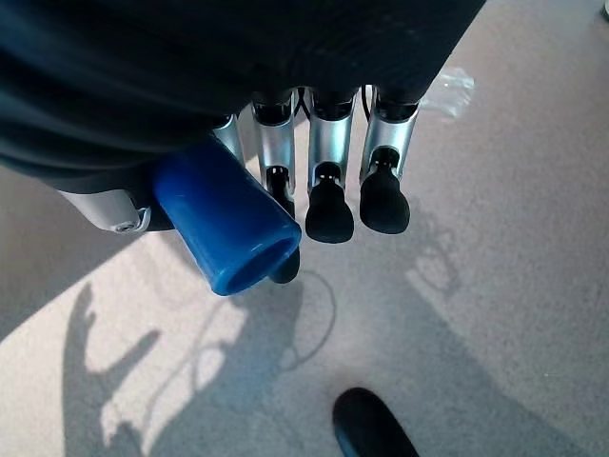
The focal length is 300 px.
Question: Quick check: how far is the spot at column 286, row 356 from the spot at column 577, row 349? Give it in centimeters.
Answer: I get 35.8 centimeters.

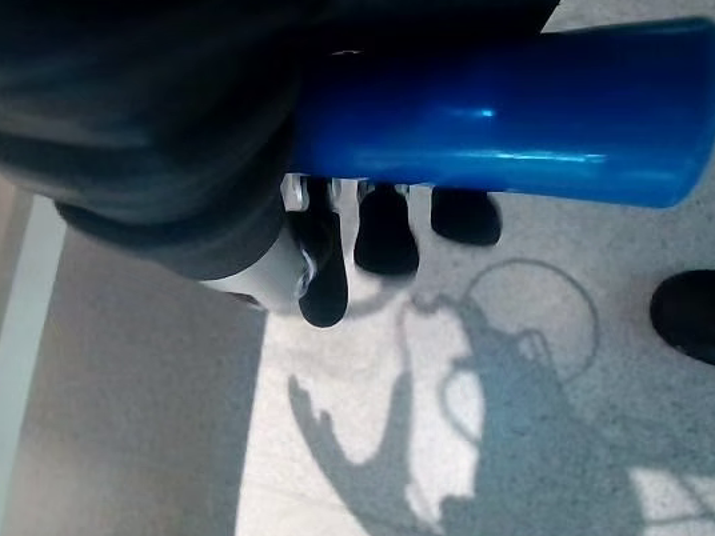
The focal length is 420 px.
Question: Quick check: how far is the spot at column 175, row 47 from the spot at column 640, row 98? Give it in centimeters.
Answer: I get 7.4 centimeters.

